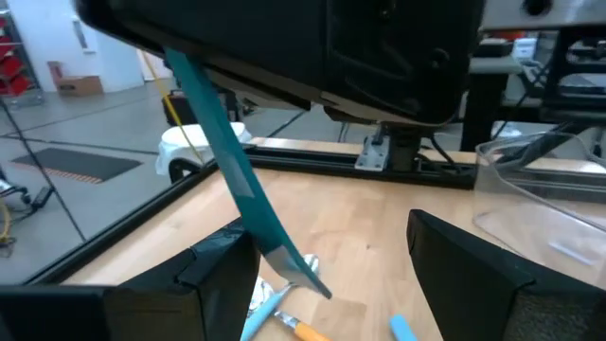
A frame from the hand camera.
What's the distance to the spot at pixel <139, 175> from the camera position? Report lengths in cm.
267

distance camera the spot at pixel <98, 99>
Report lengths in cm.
505

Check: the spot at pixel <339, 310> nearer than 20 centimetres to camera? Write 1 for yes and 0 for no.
0

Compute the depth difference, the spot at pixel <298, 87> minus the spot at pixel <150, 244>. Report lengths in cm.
-36

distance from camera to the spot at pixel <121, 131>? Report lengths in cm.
391

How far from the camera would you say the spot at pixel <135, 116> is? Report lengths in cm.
451

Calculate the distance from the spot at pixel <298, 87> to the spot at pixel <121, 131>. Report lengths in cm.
454

